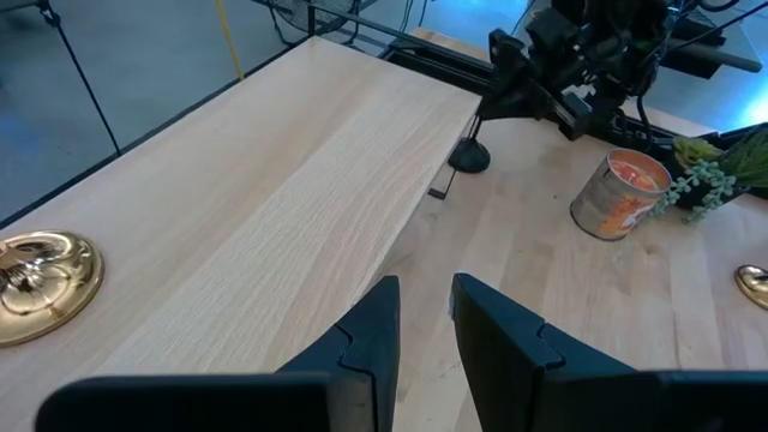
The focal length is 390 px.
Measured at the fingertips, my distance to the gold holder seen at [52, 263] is 20.4cm.
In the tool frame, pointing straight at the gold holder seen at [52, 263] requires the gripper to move down.
